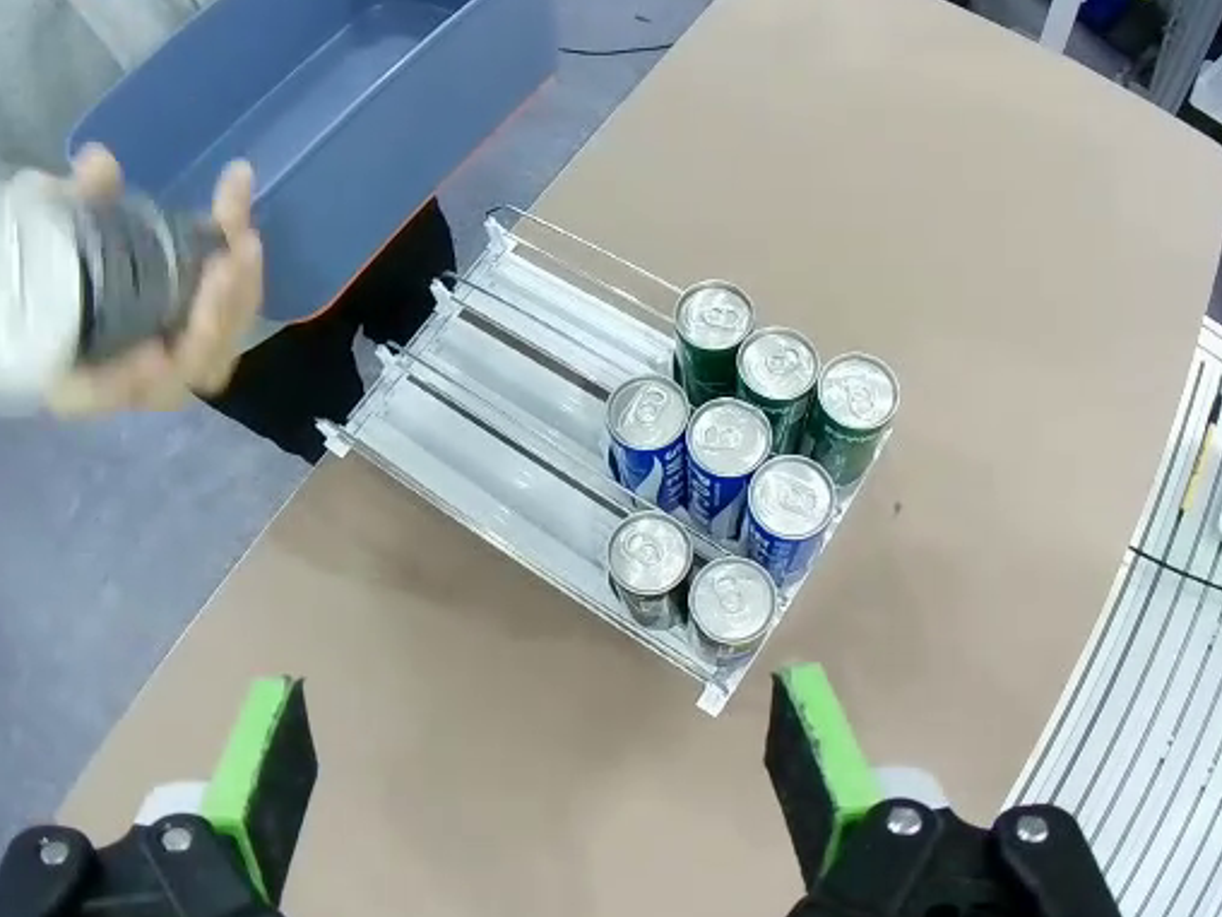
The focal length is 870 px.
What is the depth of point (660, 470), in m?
0.55
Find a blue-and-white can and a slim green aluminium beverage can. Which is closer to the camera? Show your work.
Blue-and-white can: pixel (792, 497), depth ≈ 48.9 cm
Slim green aluminium beverage can: pixel (713, 321), depth ≈ 54.5 cm
Compare the depths: 48.9 < 54.5
Closer: blue-and-white can
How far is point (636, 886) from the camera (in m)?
0.54
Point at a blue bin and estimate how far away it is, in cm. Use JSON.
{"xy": [359, 8], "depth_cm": 58.5}
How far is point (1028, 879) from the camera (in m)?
0.08
